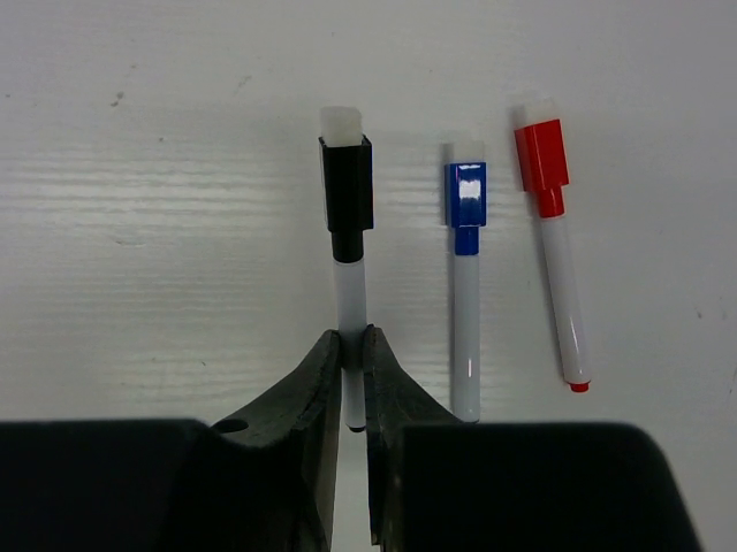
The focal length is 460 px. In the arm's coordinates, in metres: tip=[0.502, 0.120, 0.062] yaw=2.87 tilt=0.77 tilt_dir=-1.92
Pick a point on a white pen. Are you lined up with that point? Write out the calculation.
White pen: pixel (464, 171)
Where the gripper would land if lowered vertically: (352, 321)
Error right in the picture ~ 0.041 m
Error up in the picture ~ 0.055 m
Picture right, in the arm's axes = (cos(yaw), sin(yaw)) = (cos(2.87), sin(2.87)) = (-0.963, 0.268)
Picture up, in the arm's axes = (-sin(yaw), cos(yaw)) = (-0.268, -0.963)
Move = error right * picture right + error up * picture up = 0.041 * (-0.963, 0.268) + 0.055 * (-0.268, -0.963) = (-0.054, -0.042) m
Target = tip + move = (0.502, 0.120) + (-0.054, -0.042) = (0.448, 0.078) m
Length of the move = sqrt((-0.054)**2 + (-0.042)**2) = 0.068 m
Lined up (within 0.02 m)? 0.068 >= 0.02, so no
